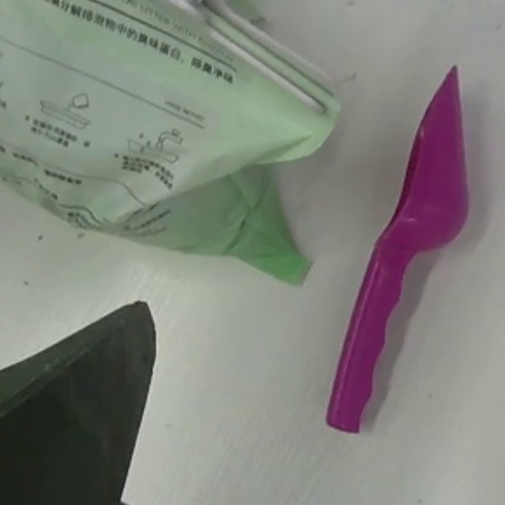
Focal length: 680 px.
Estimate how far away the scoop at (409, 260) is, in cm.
39.8
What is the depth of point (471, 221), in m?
0.440
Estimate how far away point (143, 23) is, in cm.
30.3
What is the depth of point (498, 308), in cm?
42.8
